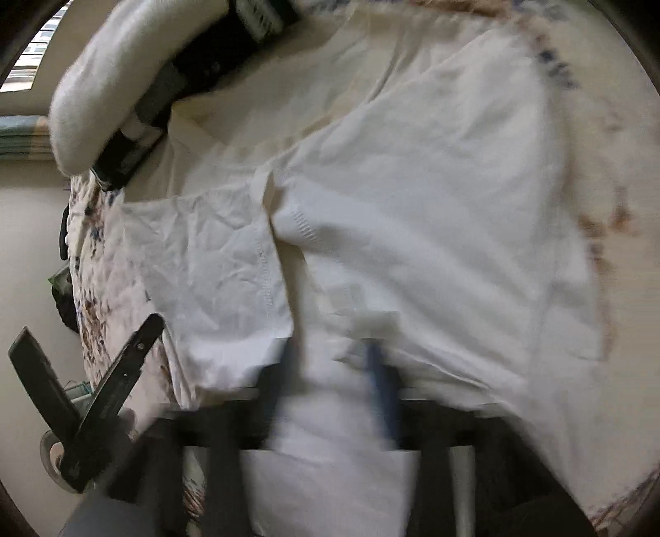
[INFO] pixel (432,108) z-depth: 12.6 centimetres.
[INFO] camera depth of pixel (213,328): 18.8 centimetres.
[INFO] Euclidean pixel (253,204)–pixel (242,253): 3.4 centimetres.
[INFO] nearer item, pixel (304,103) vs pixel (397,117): Pixel (397,117).
